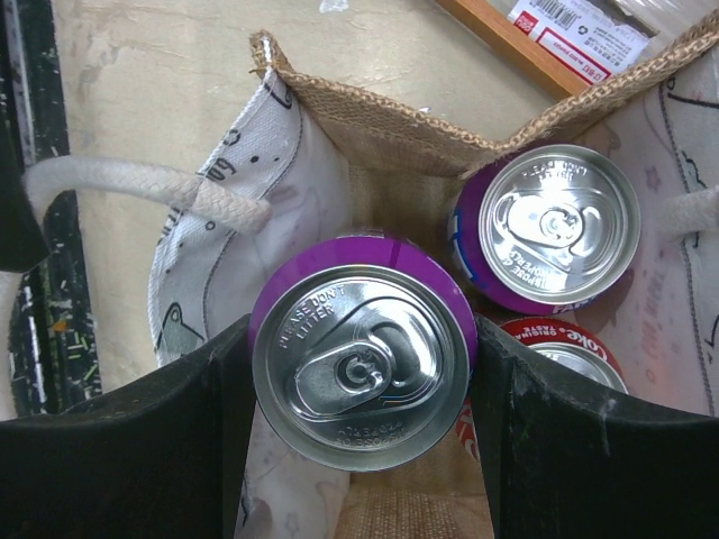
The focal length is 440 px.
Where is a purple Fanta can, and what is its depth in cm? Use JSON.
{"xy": [545, 224], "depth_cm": 14.9}
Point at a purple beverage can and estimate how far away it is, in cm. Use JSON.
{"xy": [363, 330], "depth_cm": 10.5}
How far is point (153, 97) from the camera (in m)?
0.274
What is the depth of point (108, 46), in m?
0.275
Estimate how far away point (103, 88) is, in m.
0.277
